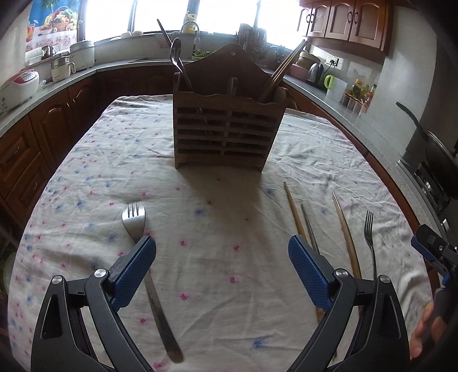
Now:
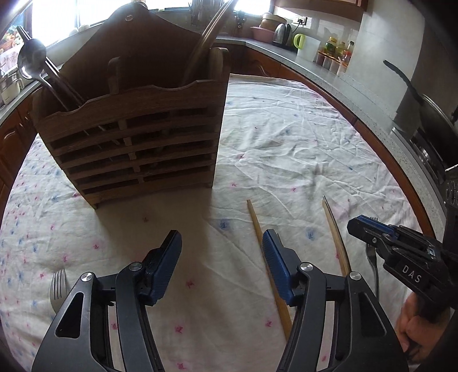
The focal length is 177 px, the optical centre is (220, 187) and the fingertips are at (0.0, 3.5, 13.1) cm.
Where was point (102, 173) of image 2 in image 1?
[201, 139]
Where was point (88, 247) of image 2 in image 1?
[170, 188]
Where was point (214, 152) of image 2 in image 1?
[270, 146]
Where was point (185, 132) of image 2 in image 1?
[258, 128]
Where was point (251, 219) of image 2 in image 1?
[286, 193]
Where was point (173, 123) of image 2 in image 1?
[253, 121]
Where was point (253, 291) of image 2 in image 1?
[287, 231]
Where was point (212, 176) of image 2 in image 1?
[263, 164]
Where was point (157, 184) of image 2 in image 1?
[230, 159]
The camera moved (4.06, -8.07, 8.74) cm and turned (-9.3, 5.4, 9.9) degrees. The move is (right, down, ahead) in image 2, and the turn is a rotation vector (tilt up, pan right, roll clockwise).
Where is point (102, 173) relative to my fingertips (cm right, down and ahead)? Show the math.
In image 1: (201, 139)
Lens distortion: too large to triangulate
Depth by eye ≈ 12.7 cm
Right of the camera ≈ -10.1 cm
Down from the camera ≈ -1.3 cm
Offset = (right, down, depth) − fingertips = (-10.1, -1.3, 12.7) − (0.0, 3.5, 13.1) = (-10.1, -4.8, -0.4) cm
Between the fingers? no
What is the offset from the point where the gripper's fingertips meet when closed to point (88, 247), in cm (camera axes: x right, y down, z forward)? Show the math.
In image 1: (170, 188)
Lens distortion: too large to triangulate
Depth by eye ≈ 13.0 cm
Right of the camera ≈ -13.0 cm
Down from the camera ≈ 5.9 cm
Offset = (right, down, depth) − fingertips = (-13.0, 5.9, 13.0) − (0.0, 3.5, 13.1) = (-13.0, 2.4, -0.1) cm
Between the fingers? no
